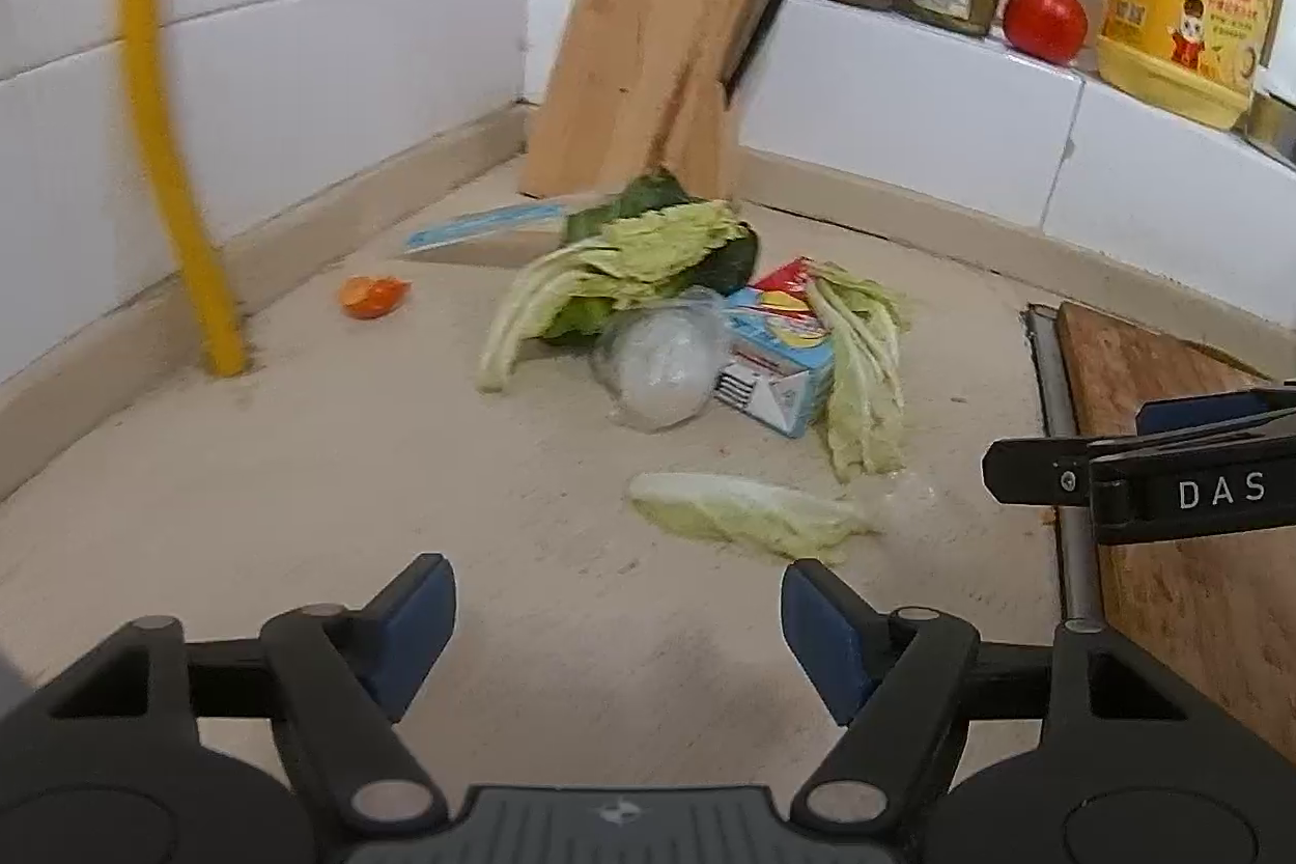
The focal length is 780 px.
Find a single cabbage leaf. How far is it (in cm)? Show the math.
Pixel: (747, 512)
Edges: (628, 489), (854, 536)
Size in pixels = √((854 - 628)² + (536 - 489)²) = 231 px
True size ≈ 9.3 cm
Distance = focal length · true size / size in pixels = 780 · 9.3 / 231 = 31.4 cm
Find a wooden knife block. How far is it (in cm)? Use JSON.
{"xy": [644, 54], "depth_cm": 47.2}
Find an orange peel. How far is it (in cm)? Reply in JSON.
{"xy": [373, 293], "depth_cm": 39.8}
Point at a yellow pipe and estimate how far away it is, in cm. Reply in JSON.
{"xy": [144, 63], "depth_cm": 27.1}
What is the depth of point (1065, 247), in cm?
50.8
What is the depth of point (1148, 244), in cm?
48.7
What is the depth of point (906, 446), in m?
0.36
